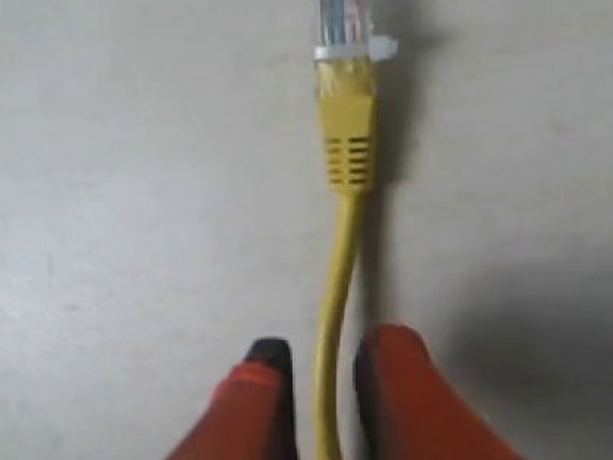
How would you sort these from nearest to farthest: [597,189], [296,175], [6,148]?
[597,189] → [296,175] → [6,148]

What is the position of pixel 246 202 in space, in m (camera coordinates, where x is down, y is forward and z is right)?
(-0.006, 0.154, -0.013)

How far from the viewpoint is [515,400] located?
0.449 ft

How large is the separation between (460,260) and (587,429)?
3.8cm

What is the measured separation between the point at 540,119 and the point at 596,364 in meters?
0.046

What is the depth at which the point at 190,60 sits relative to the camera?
157mm

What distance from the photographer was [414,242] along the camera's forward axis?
0.142 meters

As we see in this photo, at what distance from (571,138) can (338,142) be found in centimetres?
4.3

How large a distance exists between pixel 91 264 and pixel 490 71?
0.099 m

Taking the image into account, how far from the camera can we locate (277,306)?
0.153 metres

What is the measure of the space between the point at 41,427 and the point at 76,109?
76 mm

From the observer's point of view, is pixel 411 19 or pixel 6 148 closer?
pixel 411 19

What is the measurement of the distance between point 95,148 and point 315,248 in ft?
0.190

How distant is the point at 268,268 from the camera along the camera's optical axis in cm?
15.3

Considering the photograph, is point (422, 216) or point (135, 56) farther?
point (135, 56)

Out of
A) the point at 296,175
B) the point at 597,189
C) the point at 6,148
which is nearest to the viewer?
the point at 597,189

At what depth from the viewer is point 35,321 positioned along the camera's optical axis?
176 millimetres

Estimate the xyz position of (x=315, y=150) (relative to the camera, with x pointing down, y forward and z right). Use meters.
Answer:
(-0.016, 0.148, 0.002)

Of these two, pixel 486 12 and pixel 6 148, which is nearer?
pixel 486 12

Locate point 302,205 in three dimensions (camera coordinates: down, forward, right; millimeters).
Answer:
(-5, 150, -1)

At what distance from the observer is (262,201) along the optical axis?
153 millimetres

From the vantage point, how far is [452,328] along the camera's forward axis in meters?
0.140

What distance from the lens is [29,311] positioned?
0.176m
